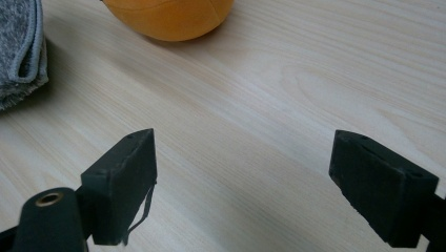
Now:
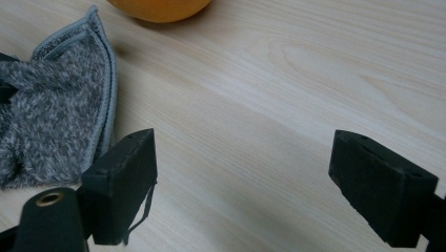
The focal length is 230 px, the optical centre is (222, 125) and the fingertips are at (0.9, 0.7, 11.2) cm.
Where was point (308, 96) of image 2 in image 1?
[322, 129]
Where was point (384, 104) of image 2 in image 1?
[403, 143]
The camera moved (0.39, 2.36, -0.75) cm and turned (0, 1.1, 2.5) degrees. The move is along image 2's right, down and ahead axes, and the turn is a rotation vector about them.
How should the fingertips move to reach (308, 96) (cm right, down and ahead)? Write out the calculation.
In image 1: (322, 129)
Lens distortion: small
Corrected for the turn = (322, 129) rotated by (0, -1.1, -2.5) degrees = (317, 125)
Shift in y = 125 - 96 = 29 px
Pixels from centre = 125 - 125 = 0 px
Depth = (focal length · move down - pixels from centre · move ahead) / shift = (230 · 2.36 - 0 · (-0.75)) / 29 = (542.8 - 0) / 29 = 542.8 / 29 = 18.7 cm
Right of the camera = (x - centre x) · depth / focal length = (308 - 222) · 18.7 / 230 = 7.0 cm
Down from the camera = (y - centre y) · depth / focal length = (96 - 125) · 18.7 / 230 = -2.4 cm
Offset = (right, down, depth) - fingertips = (7.0, -2.4, 18.7) - (0.9, 0.7, 11.2) = (6.1, -3.1, 7.5) cm
Between the fingers? no
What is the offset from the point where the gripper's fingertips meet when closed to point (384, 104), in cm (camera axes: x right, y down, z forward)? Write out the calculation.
In image 1: (403, 143)
Lens distortion: small
Corrected for the turn = (403, 143) rotated by (0, -1.1, -2.5) degrees = (397, 135)
Shift in y = 135 - 104 = 31 px
Pixels from centre = 135 - 125 = 10 px
Depth = (focal length · move down - pixels from centre · move ahead) / shift = (230 · 2.36 - 10 · (-0.75)) / 31 = (542.8 - (-7.5)) / 31 = 550.3 / 31 = 17.8 cm
Right of the camera ≈ 12.7 cm
Down from the camera ≈ -1.7 cm
Offset = (right, down, depth) - fingertips = (12.7, -1.7, 17.8) - (0.9, 0.7, 11.2) = (11.8, -2.4, 6.6) cm
Between the fingers? no
